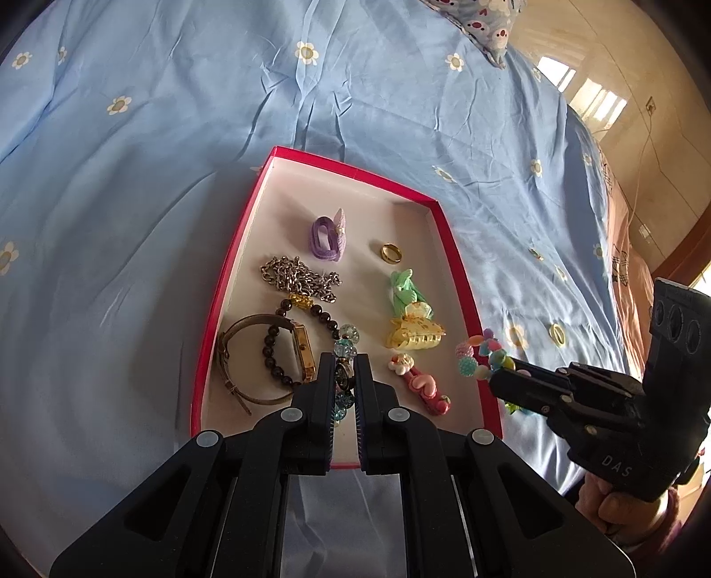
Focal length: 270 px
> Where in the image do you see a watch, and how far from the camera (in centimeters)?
(302, 351), 16 cm
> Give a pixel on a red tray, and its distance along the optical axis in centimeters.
(462, 285), 26 cm
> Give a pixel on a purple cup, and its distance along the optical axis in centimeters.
Not in frame.
